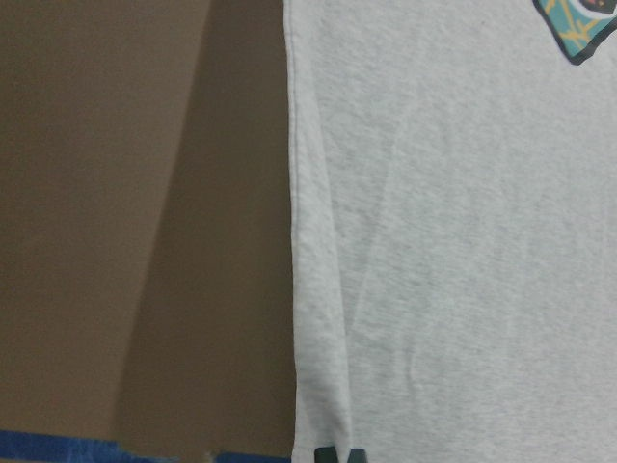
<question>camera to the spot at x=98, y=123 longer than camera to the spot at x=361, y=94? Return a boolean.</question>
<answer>False</answer>
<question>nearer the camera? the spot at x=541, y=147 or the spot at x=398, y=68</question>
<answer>The spot at x=398, y=68.</answer>
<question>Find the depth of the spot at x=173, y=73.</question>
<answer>21.1 cm.</answer>
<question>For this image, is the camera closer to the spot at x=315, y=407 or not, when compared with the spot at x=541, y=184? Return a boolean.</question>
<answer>True</answer>
